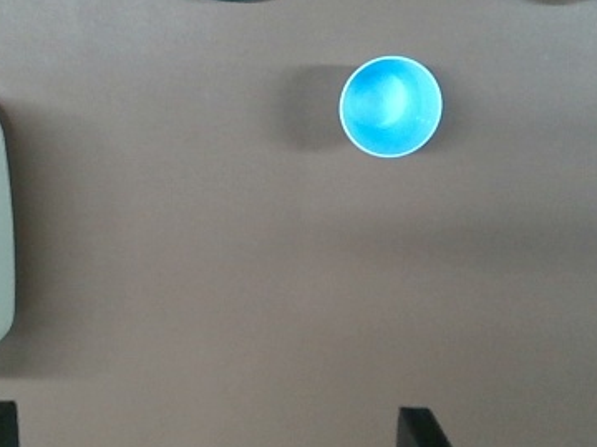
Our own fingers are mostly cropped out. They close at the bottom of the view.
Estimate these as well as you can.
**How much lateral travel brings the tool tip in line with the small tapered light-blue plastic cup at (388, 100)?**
132 mm to the right

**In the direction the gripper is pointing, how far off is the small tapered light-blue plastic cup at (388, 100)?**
411 mm

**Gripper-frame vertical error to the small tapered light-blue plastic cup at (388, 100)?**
114 mm up

